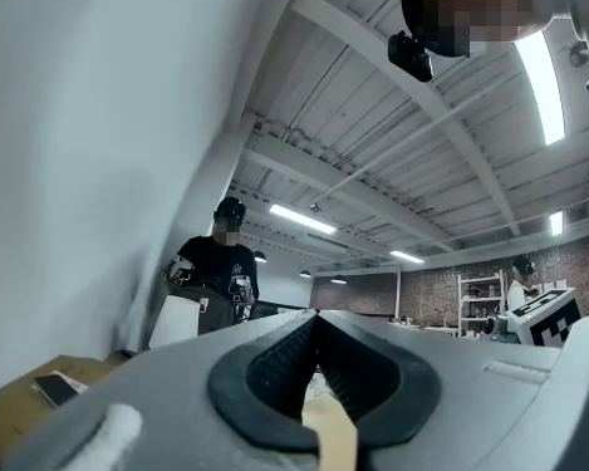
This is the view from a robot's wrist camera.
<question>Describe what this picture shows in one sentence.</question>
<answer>A low, wide-angle view past a gripper's dark jaws shows a workshop with a person in black and a cap standing on the left, another person in the background on the right, and bright lights on a white ceiling.</answer>
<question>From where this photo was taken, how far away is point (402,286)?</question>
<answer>5.01 metres</answer>
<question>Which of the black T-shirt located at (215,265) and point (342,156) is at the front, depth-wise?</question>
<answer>The black T-shirt located at (215,265)</answer>
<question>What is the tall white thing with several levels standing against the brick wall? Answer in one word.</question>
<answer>Shelf</answer>
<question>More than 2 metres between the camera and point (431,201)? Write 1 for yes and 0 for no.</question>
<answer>1</answer>
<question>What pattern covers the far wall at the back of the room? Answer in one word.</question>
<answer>Brick</answer>
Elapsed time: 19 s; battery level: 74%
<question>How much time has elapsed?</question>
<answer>19 seconds have elapsed.</answer>
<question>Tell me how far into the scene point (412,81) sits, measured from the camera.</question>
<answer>0.96 metres</answer>
